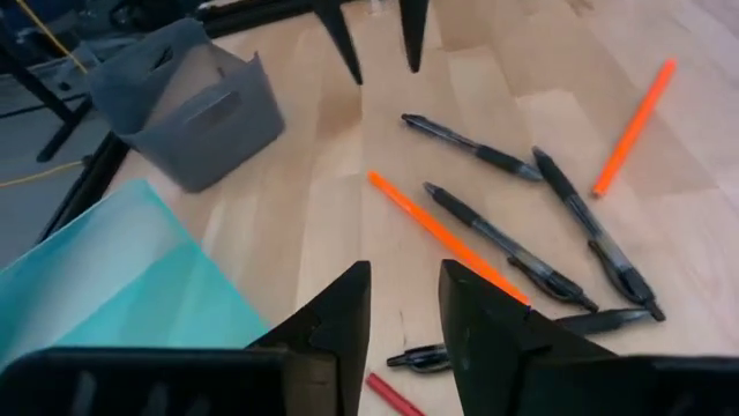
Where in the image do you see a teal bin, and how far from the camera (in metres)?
(105,277), 0.302 metres

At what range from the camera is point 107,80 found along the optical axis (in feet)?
1.358

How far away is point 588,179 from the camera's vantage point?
0.868 ft

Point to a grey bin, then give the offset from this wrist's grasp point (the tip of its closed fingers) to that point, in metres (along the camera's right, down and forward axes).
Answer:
[191,110], offset (-0.161, -0.103, 0.198)

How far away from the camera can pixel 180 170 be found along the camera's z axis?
328 mm

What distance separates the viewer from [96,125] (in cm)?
259.1

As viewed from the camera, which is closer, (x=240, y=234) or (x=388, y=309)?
(x=388, y=309)

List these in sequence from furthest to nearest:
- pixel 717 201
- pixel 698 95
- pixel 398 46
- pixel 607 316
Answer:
pixel 398 46 → pixel 698 95 → pixel 717 201 → pixel 607 316

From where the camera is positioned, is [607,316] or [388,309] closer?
[607,316]

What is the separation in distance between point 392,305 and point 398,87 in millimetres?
243

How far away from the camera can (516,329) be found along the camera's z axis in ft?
0.212

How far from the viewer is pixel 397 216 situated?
0.941 ft

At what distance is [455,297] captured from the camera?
8.8 cm

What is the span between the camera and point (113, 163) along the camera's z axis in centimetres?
42.8

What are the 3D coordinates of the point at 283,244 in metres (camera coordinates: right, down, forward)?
(-0.071, 0.026, 0.299)

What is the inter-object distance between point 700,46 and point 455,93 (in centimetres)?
20.8

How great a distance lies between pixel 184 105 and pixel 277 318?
0.189 metres

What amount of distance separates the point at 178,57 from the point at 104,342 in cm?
32.8

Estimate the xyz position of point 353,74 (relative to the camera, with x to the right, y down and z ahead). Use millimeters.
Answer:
(-13, -91, 246)
